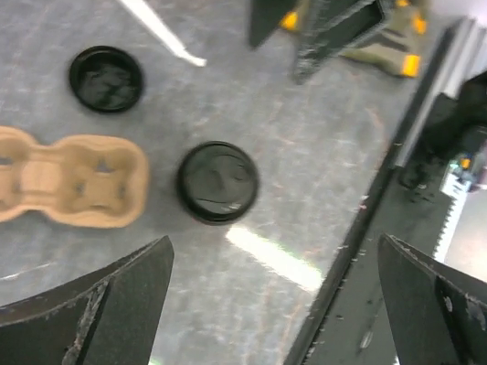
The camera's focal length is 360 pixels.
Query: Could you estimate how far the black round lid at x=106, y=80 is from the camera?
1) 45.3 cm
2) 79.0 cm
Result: 1)
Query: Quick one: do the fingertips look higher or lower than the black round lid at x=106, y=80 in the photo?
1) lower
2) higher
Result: 1)
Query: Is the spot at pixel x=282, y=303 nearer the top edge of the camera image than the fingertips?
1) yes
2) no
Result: 2)
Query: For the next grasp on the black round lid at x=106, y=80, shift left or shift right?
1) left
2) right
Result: 1)
